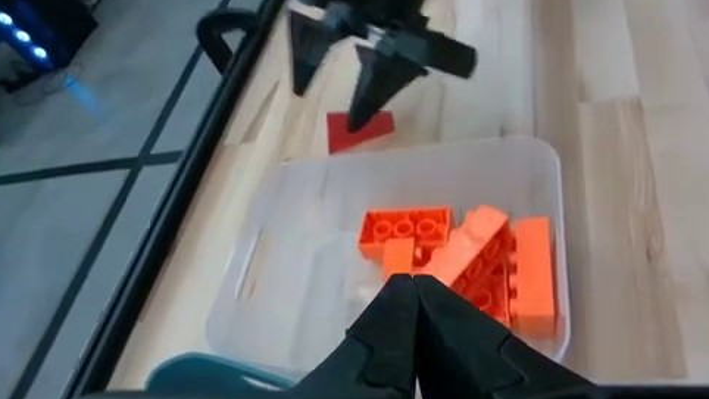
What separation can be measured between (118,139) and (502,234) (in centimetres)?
250.4

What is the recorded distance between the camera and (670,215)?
297mm

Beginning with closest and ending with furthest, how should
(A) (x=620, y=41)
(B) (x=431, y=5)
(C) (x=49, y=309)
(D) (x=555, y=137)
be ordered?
(D) (x=555, y=137) → (A) (x=620, y=41) → (B) (x=431, y=5) → (C) (x=49, y=309)

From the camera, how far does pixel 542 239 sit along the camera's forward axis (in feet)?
0.85

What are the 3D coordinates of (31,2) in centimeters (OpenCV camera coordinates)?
(-203.0, -123.8, 306.0)

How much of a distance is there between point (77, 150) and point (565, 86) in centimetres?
264.3

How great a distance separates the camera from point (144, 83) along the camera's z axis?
2673 mm

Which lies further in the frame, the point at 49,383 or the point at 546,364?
the point at 49,383

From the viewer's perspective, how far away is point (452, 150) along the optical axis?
397mm

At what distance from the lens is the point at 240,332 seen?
0.36 meters

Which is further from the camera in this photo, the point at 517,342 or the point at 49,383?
the point at 49,383

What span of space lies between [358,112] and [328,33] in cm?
6.9

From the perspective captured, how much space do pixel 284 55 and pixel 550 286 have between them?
447mm

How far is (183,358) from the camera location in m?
0.27

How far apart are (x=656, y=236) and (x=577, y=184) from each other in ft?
0.21

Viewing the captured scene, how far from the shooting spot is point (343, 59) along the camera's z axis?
0.54 metres

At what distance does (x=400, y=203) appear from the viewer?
382 millimetres

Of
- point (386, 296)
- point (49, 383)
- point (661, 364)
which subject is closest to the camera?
point (386, 296)

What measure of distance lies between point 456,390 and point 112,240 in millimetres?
2130

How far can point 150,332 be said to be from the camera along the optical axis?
0.40 m

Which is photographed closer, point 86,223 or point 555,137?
point 555,137

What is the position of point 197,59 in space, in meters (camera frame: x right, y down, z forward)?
(-0.847, -0.755, 2.619)

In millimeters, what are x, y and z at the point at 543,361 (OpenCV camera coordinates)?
(26, 22, 64)
